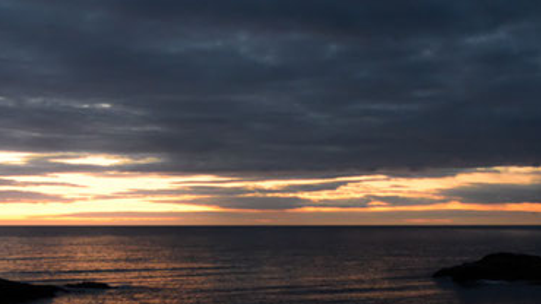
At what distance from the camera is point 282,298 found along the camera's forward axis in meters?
63.3

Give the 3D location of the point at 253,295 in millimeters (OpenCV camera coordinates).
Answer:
(-2053, 17639, 65717)

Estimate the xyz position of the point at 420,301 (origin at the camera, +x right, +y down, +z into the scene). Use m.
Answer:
(17.06, 17.17, 61.75)

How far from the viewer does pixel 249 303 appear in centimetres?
5991

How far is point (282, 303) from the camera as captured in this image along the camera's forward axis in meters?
59.9

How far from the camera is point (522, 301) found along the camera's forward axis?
61215mm

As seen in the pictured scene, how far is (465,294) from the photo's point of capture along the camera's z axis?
67.3m

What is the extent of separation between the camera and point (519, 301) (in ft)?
201

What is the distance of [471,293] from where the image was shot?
68571 mm

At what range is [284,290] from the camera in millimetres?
71136

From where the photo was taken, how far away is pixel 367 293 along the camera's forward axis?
2726 inches
